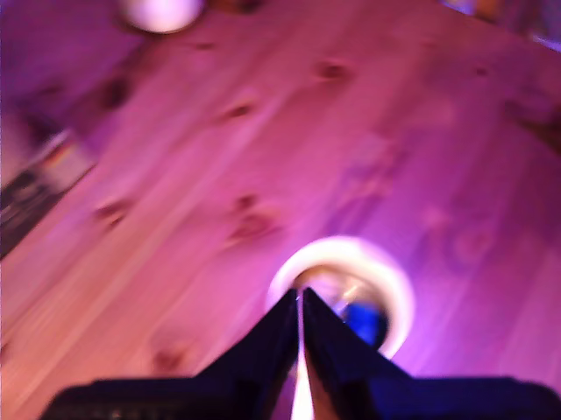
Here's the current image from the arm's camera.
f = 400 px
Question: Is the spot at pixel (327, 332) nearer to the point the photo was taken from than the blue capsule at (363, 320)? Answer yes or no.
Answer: Yes.

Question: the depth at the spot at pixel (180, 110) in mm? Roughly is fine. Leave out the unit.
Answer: 417

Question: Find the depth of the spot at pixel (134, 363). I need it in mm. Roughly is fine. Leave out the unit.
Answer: 312

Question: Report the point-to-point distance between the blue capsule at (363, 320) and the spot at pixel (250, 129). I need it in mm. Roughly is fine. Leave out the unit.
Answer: 219

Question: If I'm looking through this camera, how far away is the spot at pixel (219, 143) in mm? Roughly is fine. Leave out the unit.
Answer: 398

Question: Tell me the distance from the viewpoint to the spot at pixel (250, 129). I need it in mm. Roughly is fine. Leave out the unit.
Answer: 404

